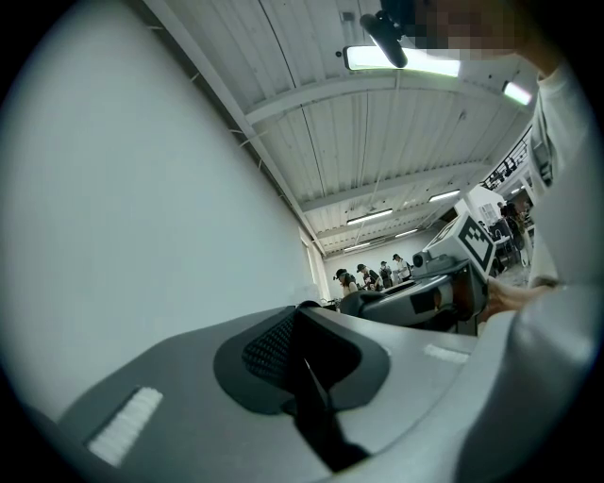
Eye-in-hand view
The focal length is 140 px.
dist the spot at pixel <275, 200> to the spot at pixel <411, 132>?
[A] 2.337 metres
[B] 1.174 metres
A
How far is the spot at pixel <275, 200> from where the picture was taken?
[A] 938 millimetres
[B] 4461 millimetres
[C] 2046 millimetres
C
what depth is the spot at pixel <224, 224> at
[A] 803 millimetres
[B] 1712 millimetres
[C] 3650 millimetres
A
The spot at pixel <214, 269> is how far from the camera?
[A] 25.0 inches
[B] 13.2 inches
A
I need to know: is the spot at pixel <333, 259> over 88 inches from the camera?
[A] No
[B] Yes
B
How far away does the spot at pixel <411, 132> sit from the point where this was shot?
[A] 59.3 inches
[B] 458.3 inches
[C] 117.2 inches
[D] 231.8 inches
A
